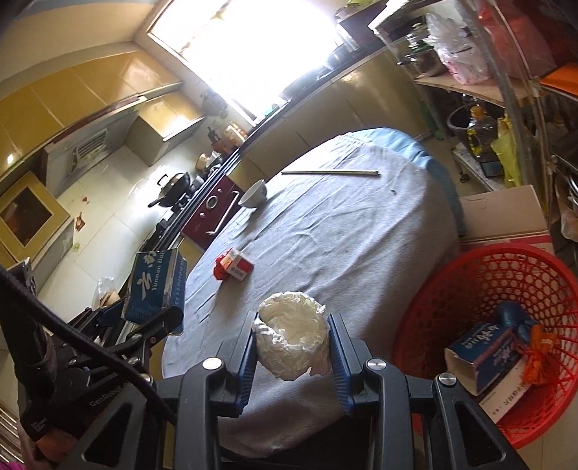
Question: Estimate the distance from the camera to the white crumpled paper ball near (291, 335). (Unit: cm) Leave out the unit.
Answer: 10.5

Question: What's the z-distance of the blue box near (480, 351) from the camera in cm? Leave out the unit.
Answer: 18.1

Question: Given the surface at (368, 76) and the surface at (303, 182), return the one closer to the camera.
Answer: surface at (303, 182)

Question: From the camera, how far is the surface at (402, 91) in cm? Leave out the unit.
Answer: 126.2

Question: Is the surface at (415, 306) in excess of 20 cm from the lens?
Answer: Yes.

